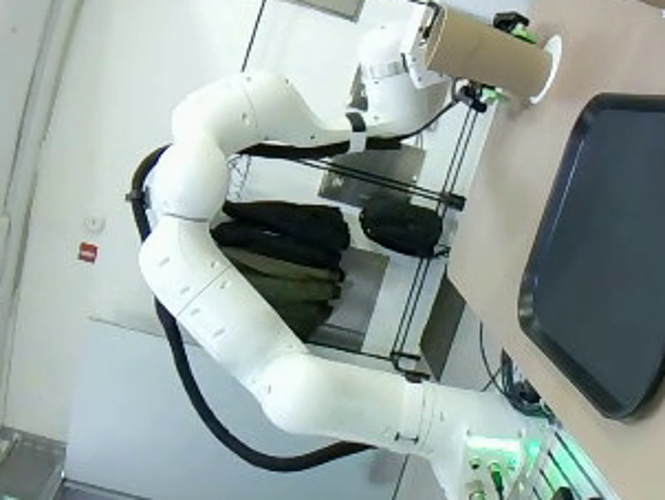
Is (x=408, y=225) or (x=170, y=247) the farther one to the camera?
(x=408, y=225)

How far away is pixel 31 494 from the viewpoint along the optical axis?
4482mm

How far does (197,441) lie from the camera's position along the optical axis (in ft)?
14.831

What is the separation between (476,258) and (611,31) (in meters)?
0.397

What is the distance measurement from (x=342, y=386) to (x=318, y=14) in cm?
346.9

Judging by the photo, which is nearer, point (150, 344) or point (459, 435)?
point (459, 435)

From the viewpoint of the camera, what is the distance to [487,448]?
3.492 ft

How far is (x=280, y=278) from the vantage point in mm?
4070

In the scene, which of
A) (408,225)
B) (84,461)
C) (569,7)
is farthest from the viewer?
(84,461)

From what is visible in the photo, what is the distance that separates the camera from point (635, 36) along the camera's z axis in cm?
76.2

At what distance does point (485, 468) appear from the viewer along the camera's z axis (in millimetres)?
1068

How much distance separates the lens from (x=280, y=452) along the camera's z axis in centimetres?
434.6

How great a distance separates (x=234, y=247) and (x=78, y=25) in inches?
60.21

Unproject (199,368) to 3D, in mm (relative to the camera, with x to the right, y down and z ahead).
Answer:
(-730, 627, 4268)

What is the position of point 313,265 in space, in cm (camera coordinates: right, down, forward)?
(-9.9, 7.8, 414.9)

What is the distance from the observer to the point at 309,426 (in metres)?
1.048

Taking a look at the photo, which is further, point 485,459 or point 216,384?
point 216,384

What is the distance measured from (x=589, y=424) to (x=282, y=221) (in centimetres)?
350.6

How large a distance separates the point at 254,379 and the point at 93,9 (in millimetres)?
3633

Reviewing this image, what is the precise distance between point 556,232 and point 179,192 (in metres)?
0.538

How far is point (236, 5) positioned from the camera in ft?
13.751

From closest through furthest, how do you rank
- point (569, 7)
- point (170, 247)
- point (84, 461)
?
point (569, 7)
point (170, 247)
point (84, 461)

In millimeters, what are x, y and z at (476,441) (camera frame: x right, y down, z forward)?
(197, 264, 1068)
